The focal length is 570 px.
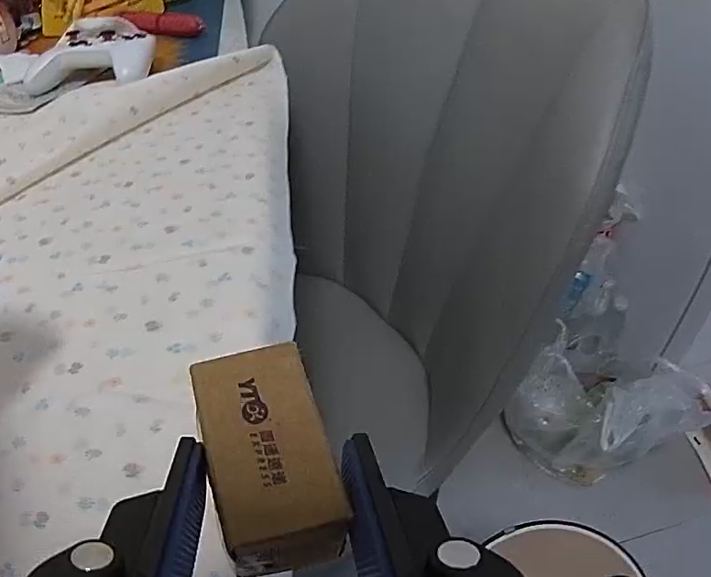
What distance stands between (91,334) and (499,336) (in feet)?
1.083

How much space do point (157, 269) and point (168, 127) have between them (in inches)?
7.68

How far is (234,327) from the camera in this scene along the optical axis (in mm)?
294

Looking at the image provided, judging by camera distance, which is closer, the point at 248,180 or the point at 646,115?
the point at 248,180

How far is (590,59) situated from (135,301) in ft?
1.255

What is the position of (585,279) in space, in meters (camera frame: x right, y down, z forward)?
(0.432, -0.018, 0.991)

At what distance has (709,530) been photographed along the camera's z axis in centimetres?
93.2

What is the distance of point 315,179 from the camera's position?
0.706 m

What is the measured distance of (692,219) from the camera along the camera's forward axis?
0.897m

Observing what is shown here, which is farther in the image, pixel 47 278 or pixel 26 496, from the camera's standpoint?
pixel 47 278

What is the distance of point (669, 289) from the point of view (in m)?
0.981

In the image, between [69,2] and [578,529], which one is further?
[69,2]

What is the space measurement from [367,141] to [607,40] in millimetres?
325

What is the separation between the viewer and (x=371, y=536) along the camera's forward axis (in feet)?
0.288

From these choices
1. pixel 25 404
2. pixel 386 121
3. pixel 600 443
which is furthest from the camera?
pixel 600 443

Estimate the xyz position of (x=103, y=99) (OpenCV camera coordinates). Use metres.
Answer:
(-0.217, -0.170, 0.442)

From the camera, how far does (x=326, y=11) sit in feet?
2.014

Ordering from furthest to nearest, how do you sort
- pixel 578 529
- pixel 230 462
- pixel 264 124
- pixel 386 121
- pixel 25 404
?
pixel 386 121 > pixel 578 529 > pixel 264 124 > pixel 25 404 > pixel 230 462

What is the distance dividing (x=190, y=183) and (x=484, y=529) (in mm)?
838

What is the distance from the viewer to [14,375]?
25.8cm

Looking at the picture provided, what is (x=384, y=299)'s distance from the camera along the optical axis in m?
0.725

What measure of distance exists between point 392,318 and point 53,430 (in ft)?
1.703

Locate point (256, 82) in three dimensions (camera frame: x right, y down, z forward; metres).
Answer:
(-0.095, -0.208, 0.535)
